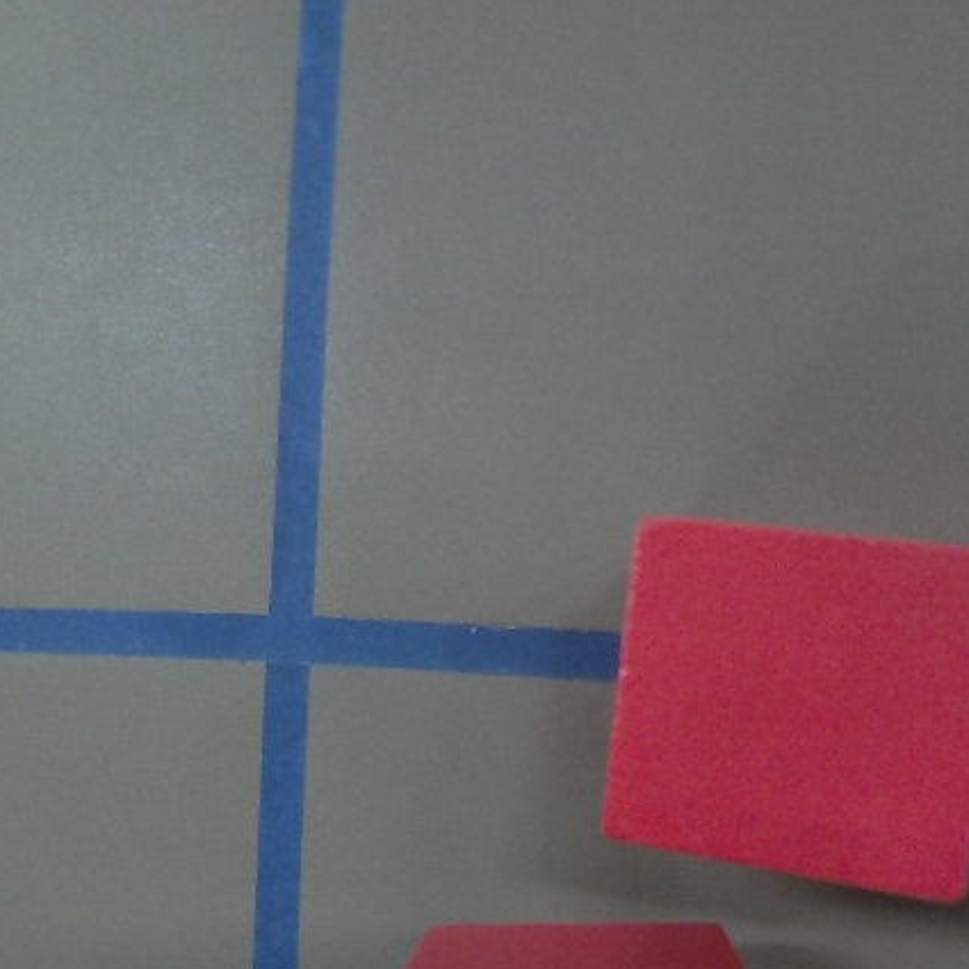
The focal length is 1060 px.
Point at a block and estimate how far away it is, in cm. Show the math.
Position in the image: (803, 705)
Endpoints: (784, 870), (819, 535)
Apparent span = √((819 − 784)² + (870 − 535)²) = 337 px
Actual span ≈ 4.8 cm
Depth = focal length × actual span / apparent span = 1060 × 4.8 / 337 = 15.1 cm
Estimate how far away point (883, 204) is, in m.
0.20
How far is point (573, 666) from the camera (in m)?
0.21
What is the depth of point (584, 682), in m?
0.21
